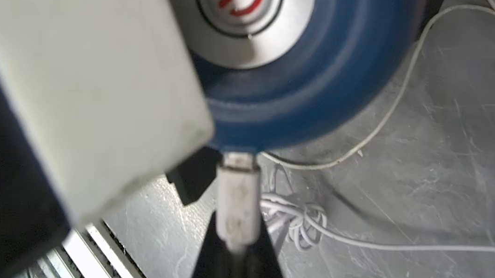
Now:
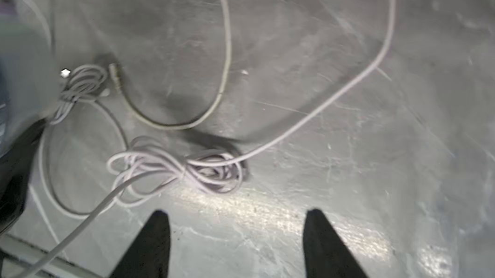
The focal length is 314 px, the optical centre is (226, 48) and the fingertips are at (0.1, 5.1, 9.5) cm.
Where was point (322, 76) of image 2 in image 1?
[434, 210]
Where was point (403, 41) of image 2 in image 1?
out of view
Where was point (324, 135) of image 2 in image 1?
[409, 261]
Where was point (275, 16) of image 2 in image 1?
[417, 126]
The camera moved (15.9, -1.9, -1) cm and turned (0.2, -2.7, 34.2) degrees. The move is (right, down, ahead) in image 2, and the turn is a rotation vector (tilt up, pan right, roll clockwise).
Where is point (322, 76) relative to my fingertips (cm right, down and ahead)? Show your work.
In image 1: (434, 210)
Lens distortion: small
Corrected for the turn = (434, 210) rotated by (-0.2, 2.7, -34.2) degrees = (514, 62)
Shift in x = 514 - 322 = 192 px
Pixels from centre = 514 - 226 = 288 px
Depth = (focal length * move right - pixels from centre * move ahead) / shift = (314 * 15.9 - 288 * (-1)) / 192 = (4992.6 - (-288)) / 192 = 5280.6 / 192 = 27.5 cm
Right of the camera ~ 8.4 cm
Down from the camera ~ 2.3 cm
From the fingertips = (right, down, depth) - fingertips = (8.4, 2.3, 27.5) - (0.1, 5.1, 9.5) = (8.3, -2.8, 18.0) cm
Between the fingers? no
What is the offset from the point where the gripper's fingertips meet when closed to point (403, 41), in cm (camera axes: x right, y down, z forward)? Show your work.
In image 1: out of view, so can't triangulate
Depth ~ 26.2 cm
Right of the camera = (x - centre x) * depth / focal length = (403 - 226) * 26.2 / 314 = 14.8 cm
Down from the camera = (y - centre y) * depth / focal length = (41 - 48) * 26.2 / 314 = -0.6 cm
From the fingertips = (right, down, depth) - fingertips = (14.8, -0.6, 26.2) - (0.1, 5.1, 9.5) = (14.7, -5.7, 16.7) cm
Between the fingers? no
